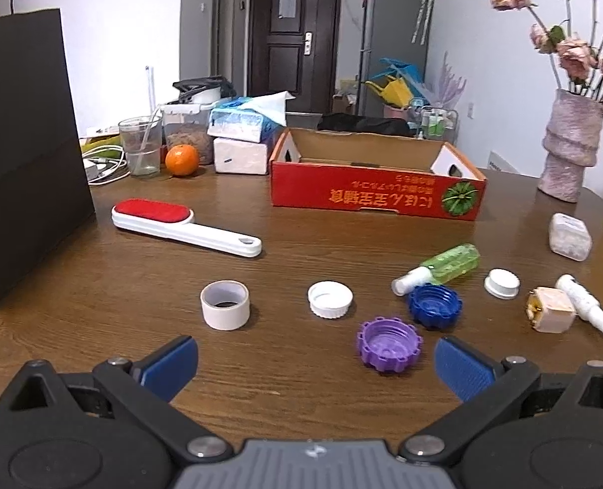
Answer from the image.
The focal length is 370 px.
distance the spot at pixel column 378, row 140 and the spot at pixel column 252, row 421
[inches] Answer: 24.4
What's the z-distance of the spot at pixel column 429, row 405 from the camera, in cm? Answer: 26.8
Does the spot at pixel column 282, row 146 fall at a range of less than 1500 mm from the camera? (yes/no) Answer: Yes.
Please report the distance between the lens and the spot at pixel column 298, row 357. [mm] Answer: 315
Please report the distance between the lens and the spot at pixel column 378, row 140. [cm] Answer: 73.1
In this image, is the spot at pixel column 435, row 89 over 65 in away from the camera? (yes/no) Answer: Yes.
